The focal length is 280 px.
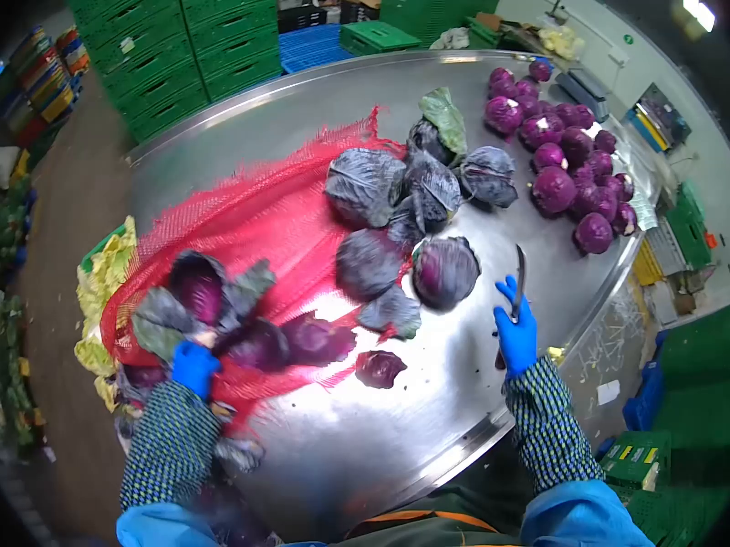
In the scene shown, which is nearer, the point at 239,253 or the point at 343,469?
the point at 343,469

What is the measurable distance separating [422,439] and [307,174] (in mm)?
594

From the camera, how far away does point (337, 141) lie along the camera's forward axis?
645 millimetres

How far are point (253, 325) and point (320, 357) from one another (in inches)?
4.95

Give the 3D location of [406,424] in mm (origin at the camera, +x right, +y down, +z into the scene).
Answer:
(77, 282, 465)

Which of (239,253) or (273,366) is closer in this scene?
(273,366)

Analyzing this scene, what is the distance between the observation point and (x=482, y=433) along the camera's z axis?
1.547ft

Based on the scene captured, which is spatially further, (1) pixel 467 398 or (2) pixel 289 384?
(1) pixel 467 398

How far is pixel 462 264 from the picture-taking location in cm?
45.0

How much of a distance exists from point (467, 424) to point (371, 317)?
29.4 centimetres

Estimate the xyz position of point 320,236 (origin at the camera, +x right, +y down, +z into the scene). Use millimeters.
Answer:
(-91, -74, 557)

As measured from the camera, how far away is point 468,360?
0.512 metres

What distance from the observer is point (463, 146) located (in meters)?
0.545

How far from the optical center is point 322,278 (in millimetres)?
520

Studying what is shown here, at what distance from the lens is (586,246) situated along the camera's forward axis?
0.606 m

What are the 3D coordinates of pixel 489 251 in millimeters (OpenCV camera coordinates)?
(288, -51, 602)

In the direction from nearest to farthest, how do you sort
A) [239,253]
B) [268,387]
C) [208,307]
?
1. [268,387]
2. [208,307]
3. [239,253]

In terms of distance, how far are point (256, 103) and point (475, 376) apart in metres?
0.947

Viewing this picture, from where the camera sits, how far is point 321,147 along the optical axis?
24.52 inches

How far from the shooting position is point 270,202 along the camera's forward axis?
1.836ft

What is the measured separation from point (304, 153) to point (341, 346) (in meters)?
0.439

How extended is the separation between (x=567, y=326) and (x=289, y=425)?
66.8 cm

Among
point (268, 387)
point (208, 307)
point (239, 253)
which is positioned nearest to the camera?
point (268, 387)
